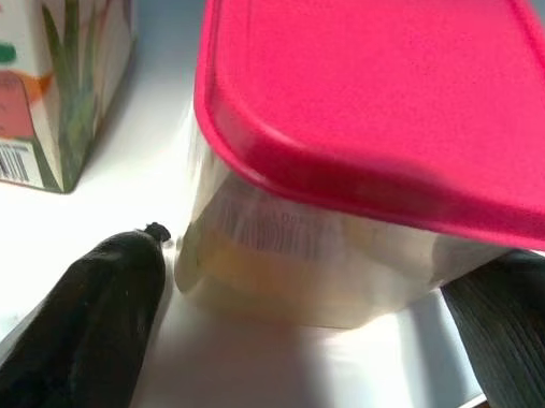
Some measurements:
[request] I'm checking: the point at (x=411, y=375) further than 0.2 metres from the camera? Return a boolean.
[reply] False
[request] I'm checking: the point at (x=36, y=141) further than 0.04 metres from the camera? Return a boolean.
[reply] True
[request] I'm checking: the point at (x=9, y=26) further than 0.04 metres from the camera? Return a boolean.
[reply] True
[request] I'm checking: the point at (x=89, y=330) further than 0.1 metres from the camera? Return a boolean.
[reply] False
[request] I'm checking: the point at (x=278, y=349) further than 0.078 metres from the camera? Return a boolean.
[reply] True
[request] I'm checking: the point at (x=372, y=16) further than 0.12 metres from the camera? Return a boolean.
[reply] False
